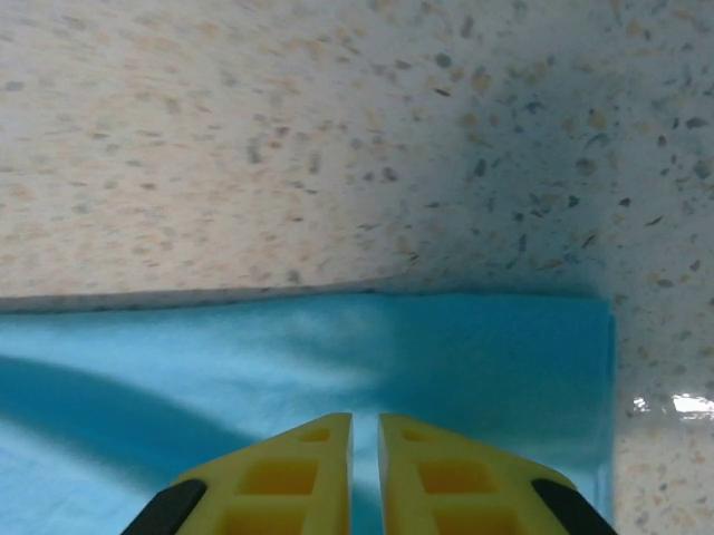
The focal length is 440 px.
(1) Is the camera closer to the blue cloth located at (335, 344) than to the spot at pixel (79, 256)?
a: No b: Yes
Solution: b
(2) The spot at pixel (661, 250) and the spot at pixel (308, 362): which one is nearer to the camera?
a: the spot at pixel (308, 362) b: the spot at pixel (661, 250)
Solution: b
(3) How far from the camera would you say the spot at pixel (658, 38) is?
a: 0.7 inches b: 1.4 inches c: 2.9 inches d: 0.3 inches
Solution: c
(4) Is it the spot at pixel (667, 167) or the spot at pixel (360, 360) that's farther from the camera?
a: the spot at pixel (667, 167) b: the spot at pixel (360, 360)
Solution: b
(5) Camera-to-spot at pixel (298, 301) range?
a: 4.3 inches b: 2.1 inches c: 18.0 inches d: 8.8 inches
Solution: a
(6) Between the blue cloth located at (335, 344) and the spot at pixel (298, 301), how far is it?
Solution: 0.6 inches.
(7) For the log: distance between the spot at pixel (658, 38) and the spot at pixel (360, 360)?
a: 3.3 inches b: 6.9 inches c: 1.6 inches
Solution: a
